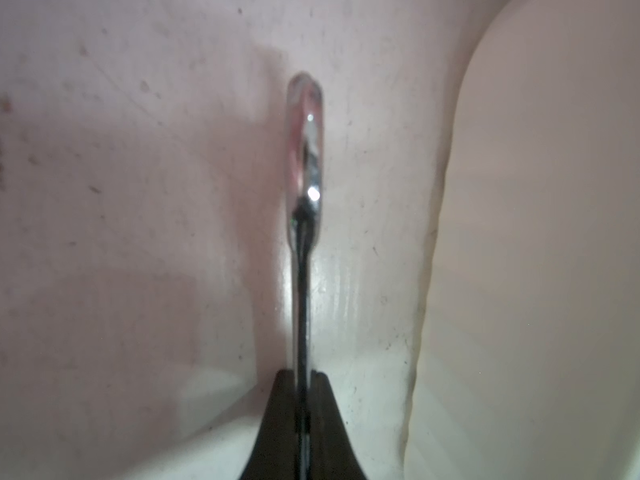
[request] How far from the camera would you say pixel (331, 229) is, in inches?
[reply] 3.5 inches
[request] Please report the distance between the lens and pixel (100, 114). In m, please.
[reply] 0.056 metres
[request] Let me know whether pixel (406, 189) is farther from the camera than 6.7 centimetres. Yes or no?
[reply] yes
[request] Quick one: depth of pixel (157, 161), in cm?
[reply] 6.3 centimetres
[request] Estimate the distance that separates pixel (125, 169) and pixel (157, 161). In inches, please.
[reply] 0.3 inches
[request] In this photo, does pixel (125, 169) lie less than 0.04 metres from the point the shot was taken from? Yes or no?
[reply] no
